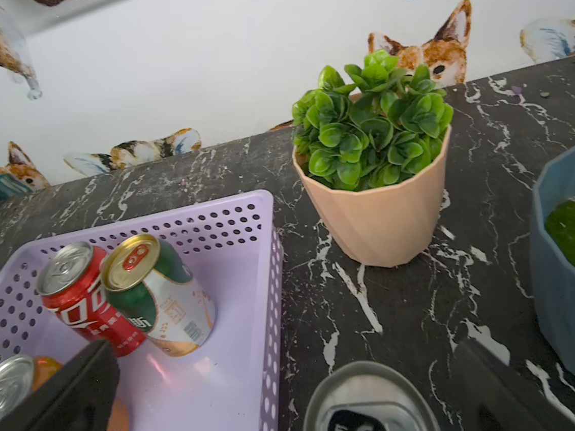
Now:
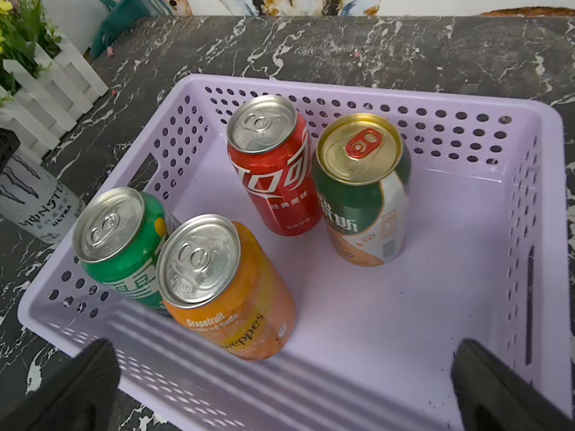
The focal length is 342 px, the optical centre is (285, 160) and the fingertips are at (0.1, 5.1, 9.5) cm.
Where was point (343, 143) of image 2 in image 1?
[121, 261]
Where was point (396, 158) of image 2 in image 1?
[155, 259]
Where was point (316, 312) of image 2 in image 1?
[149, 416]
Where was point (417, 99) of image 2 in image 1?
[196, 209]
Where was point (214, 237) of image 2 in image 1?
[15, 375]
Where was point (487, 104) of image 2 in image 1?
[237, 200]
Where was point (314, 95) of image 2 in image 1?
[129, 229]
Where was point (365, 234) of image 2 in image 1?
[159, 325]
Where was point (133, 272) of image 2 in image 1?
out of view
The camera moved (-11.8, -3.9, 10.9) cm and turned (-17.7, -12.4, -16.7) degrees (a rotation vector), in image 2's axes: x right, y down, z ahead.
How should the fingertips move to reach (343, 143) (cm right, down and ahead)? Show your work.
Match in image 1: (121, 261)
Lens distortion: small
Corrected for the turn = (121, 261) rotated by (17.7, 12.4, 16.7) degrees = (202, 114)
Parallax in x = 202 - 343 = -141 px
Pixels from centre = 202 - 285 = -83 px
Depth = (focal length · move right - pixels from centre · move ahead) / parallax = (342 · (-11.8) - (-83) · 10.9) / (-141) = (-4035.6 - (-904.7)) / (-141) = -3130.9 / (-141) = 22.2 cm
Right of the camera = (x - centre x) · depth / focal length = (343 - 285) · 22.2 / 342 = 3.8 cm
Down from the camera = (y - centre y) · depth / focal length = (143 - 160) · 22.2 / 342 = -1.1 cm
Offset = (right, down, depth) - fingertips = (3.8, -1.1, 22.2) - (0.1, 5.1, 9.5) = (3.7, -6.2, 12.7) cm
Between the fingers? no
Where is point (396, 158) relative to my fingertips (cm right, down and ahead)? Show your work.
Match in image 1: (155, 259)
Lens distortion: small
Corrected for the turn = (155, 259) rotated by (17.7, 12.4, 16.7) degrees = (230, 122)
Parallax in x = 230 - 396 = -166 px
Pixels from centre = 230 - 285 = -55 px
Depth = (focal length · move right - pixels from centre · move ahead) / parallax = (342 · (-11.8) - (-55) · 10.9) / (-166) = (-4035.6 - (-599.5)) / (-166) = -3436.1 / (-166) = 20.7 cm
Right of the camera = (x - centre x) · depth / focal length = (396 - 285) · 20.7 / 342 = 6.7 cm
Down from the camera = (y - centre y) · depth / focal length = (158 - 160) · 20.7 / 342 = -0.1 cm
Offset = (right, down, depth) - fingertips = (6.7, -0.1, 20.7) - (0.1, 5.1, 9.5) = (6.6, -5.2, 11.2) cm
Between the fingers? no
